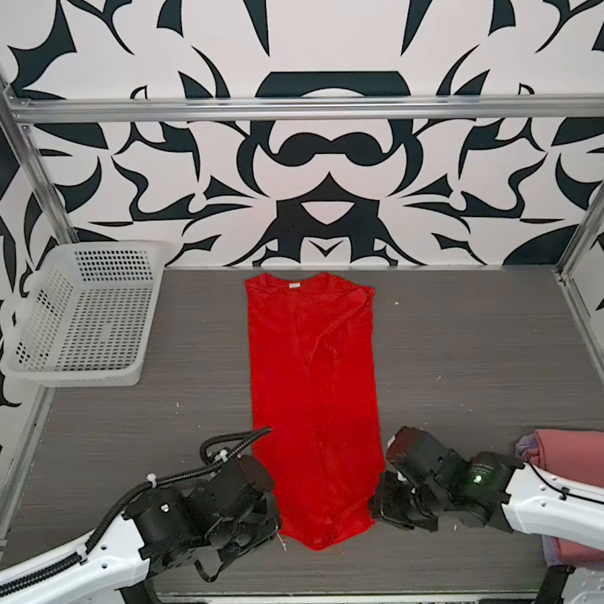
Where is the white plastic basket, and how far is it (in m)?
(87, 314), 1.143 m
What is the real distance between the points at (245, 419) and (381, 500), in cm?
34.5
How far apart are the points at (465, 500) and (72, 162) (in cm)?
97.3
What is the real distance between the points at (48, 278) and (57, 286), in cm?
2.9
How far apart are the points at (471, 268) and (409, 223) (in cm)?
21.1
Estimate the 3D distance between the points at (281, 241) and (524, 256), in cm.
59.5
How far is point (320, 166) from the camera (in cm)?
107.1
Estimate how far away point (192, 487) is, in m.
0.615
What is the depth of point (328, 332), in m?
1.075
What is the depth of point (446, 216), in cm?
118.3
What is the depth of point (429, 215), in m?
1.175
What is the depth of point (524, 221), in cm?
119.1
